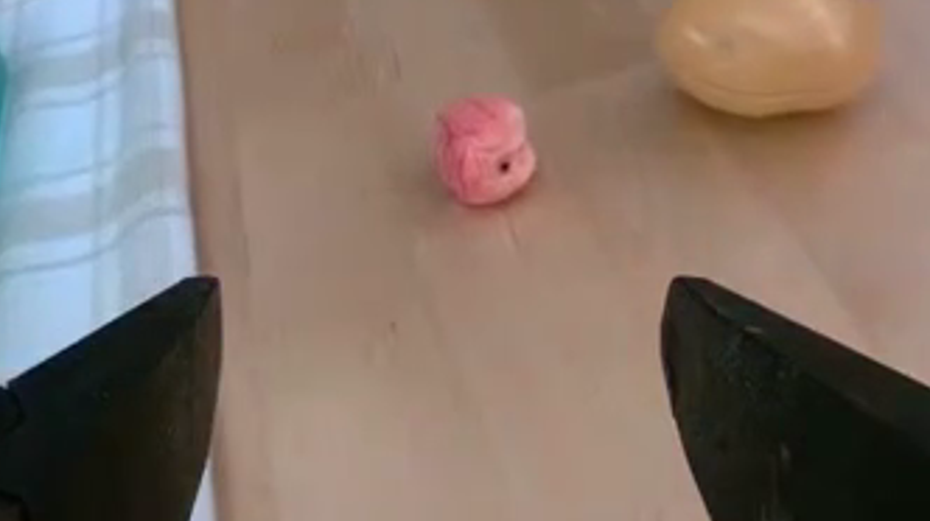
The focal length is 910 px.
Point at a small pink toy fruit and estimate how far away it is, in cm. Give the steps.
Position in the image: (486, 163)
Opposite edges: (467, 98), (497, 203)
Span in the image = sqrt((497 - 467)^2 + (203 - 98)^2) = 109 px
Physical span: about 3.0 cm
Depth = focal length * physical span / span in the image = 910 * 3.0 / 109 = 25.0 cm
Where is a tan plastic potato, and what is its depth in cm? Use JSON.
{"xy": [766, 29], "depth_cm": 23.3}
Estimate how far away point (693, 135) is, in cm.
25.6
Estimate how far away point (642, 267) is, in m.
0.230
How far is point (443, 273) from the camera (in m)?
0.242
